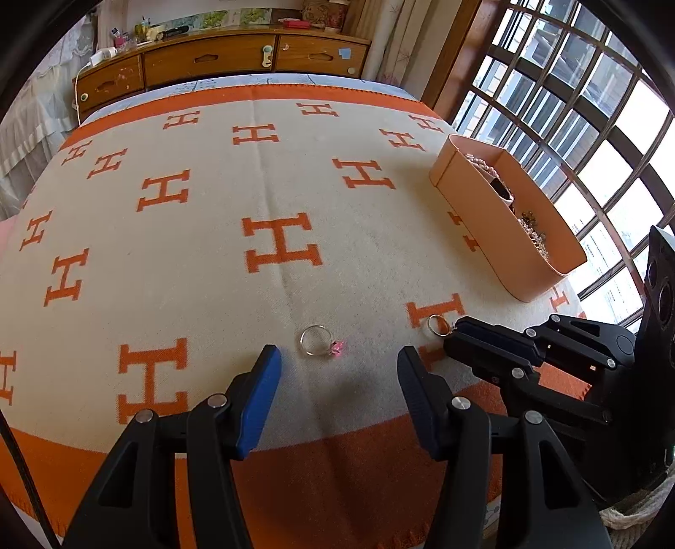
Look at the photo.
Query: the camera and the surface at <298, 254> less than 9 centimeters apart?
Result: Nope.
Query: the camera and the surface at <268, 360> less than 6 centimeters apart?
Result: Nope.
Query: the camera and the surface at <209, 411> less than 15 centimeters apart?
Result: Yep.
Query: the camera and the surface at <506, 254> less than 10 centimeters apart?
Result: Nope.
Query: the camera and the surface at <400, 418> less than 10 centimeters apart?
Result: Nope.
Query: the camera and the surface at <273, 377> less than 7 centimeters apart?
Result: Nope.
